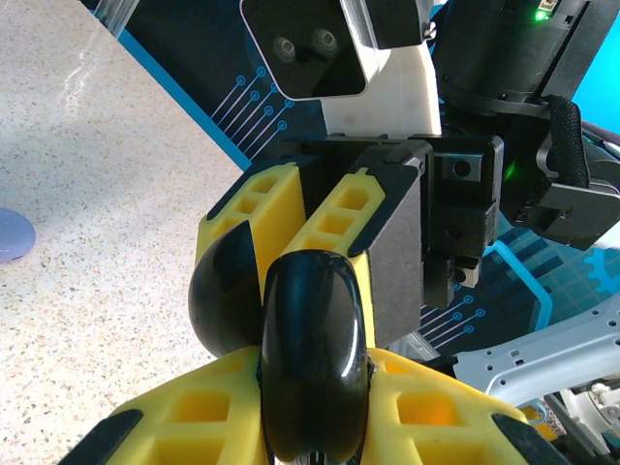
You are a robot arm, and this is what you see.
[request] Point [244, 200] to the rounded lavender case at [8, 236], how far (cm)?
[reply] 27.5
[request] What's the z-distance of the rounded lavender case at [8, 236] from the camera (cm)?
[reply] 30.1
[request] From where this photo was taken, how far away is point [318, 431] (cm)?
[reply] 6.5
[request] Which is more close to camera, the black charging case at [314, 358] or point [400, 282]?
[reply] black charging case at [314, 358]
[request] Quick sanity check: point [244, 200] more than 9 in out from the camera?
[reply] no
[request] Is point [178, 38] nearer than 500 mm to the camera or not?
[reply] no
